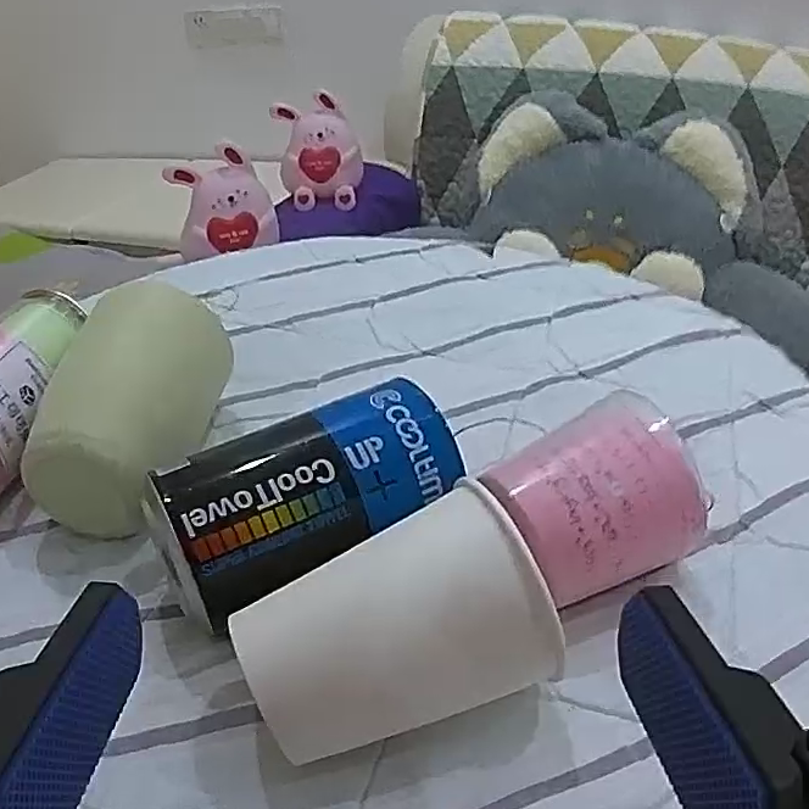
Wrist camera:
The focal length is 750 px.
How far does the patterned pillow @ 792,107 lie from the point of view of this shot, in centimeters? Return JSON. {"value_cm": 86.7}
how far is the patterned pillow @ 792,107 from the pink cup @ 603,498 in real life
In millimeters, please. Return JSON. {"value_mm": 910}
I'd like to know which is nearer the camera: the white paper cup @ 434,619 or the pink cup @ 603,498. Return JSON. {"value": "white paper cup"}
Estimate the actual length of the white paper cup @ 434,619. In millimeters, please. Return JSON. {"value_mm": 87}
